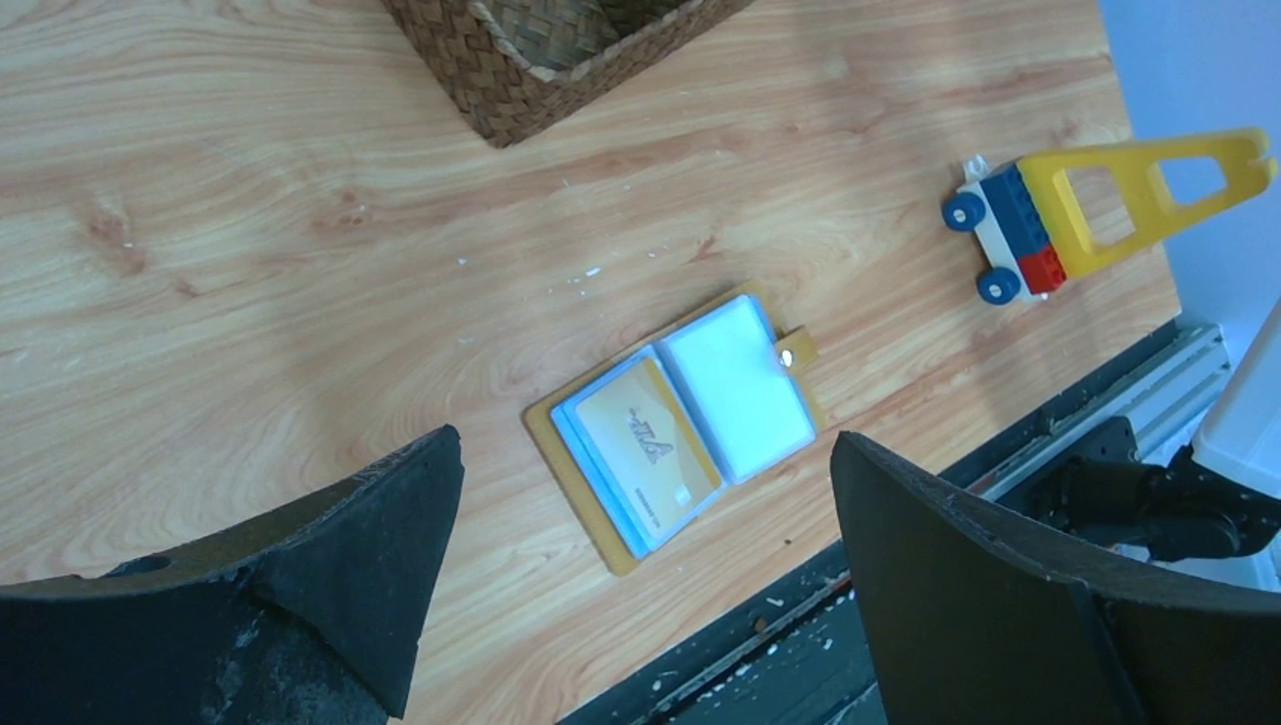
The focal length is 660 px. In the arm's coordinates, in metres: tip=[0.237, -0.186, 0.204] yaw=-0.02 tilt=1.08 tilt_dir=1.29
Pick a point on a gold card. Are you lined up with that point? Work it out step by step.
Gold card: pixel (647, 441)
Spot straight below the gripper: (478, 447)
Error right in the image ≈ 0.087 m
Error up in the image ≈ 0.004 m
Image right, in the arm's axes = (cos(yaw), sin(yaw)) = (cos(-0.02), sin(-0.02)) = (1.000, -0.020)
Image up, in the arm's axes = (-sin(yaw), cos(yaw)) = (0.020, 1.000)
Move = error right · image right + error up · image up = 0.087 · (1.000, -0.020) + 0.004 · (0.020, 1.000) = (0.087, 0.002) m
New position = tip + move = (0.237, -0.186) + (0.087, 0.002) = (0.324, -0.184) m
Length of the move = √(0.087² + 0.002²) = 0.087 m
Lined up (within 0.02 m)? 0.087 ≥ 0.02, so no
